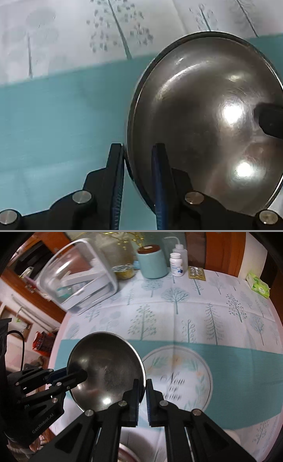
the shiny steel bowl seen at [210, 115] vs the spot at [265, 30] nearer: the shiny steel bowl seen at [210, 115]
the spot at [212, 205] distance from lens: 8 cm
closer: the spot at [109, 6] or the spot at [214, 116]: the spot at [214, 116]
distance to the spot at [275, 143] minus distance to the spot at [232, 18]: -20 cm
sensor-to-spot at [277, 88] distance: 14 cm
